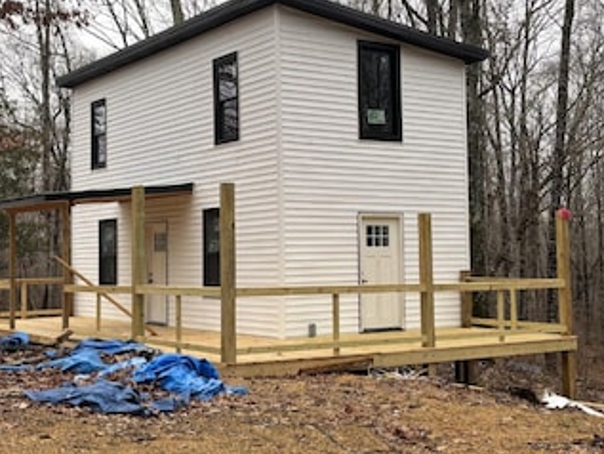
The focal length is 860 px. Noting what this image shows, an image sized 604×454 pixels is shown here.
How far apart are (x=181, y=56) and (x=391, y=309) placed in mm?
6062

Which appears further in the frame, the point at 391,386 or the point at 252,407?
the point at 391,386

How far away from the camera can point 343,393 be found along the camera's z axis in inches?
389

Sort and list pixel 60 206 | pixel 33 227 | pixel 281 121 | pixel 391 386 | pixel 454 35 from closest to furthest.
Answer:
pixel 391 386, pixel 281 121, pixel 60 206, pixel 454 35, pixel 33 227

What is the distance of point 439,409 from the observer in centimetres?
927

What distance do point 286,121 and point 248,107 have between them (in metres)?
0.93

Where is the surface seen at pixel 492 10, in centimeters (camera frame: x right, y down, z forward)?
(612, -695, 2743)

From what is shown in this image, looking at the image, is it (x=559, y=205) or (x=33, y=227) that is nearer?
(x=559, y=205)

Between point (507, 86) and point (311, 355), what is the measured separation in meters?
19.6

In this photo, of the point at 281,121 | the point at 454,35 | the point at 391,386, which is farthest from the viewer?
the point at 454,35

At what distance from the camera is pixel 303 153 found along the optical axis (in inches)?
537

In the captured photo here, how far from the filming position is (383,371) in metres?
12.5

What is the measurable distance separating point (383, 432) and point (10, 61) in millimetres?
30835

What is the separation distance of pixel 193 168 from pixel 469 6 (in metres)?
7.71

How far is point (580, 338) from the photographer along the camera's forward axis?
36782 mm

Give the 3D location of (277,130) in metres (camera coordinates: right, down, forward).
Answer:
(-0.39, -1.51, 13.49)

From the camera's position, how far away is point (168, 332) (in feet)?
47.8

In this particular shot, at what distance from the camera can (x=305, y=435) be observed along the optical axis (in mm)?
7590

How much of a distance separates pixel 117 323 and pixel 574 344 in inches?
324

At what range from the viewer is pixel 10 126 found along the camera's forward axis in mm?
29375

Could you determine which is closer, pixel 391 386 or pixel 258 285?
pixel 391 386

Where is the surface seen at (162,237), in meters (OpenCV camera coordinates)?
(-2.64, 0.19, 16.43)

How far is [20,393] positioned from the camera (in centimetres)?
912
